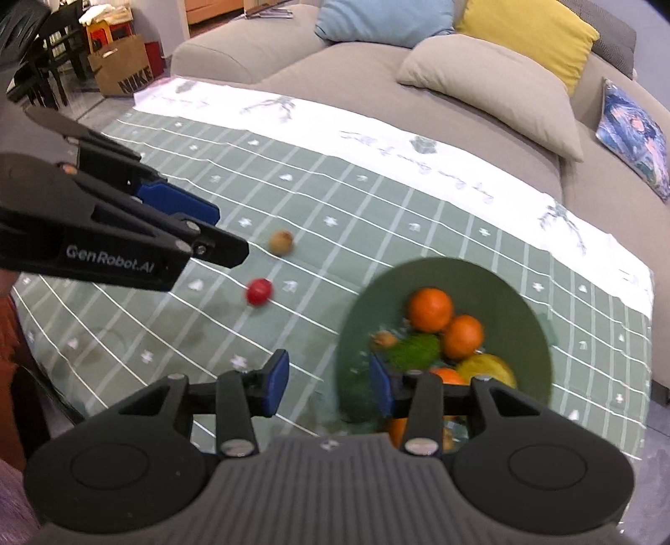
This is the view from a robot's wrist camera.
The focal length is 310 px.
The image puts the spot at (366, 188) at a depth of 41.3 cm.
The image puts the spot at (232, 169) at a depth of 42.2 cm.
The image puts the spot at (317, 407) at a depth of 27.2 cm.
